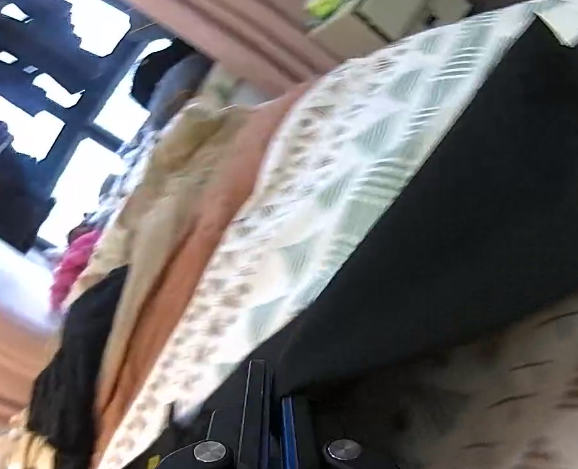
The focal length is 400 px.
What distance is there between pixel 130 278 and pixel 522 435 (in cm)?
93.0

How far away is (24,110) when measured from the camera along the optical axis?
1.841m

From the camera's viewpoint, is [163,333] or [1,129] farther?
[1,129]

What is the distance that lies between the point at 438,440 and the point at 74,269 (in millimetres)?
1684

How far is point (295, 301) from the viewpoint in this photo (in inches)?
15.79

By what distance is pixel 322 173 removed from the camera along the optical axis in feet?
1.635

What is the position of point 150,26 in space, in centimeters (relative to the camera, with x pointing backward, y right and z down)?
(-137.3, -53.8, -84.5)

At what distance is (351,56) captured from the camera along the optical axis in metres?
1.288

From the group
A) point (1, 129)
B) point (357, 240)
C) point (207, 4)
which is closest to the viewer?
point (357, 240)

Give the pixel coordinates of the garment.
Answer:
[555,162]

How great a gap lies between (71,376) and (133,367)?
20.2 centimetres

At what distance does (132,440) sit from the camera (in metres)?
0.576

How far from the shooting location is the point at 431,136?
34.4 cm

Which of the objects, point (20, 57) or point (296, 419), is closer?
point (296, 419)

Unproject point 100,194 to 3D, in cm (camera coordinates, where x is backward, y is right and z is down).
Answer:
(-189.4, -96.5, -22.1)

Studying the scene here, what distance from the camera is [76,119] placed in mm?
2114

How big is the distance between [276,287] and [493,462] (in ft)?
1.063

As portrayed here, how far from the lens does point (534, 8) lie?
0.302 metres
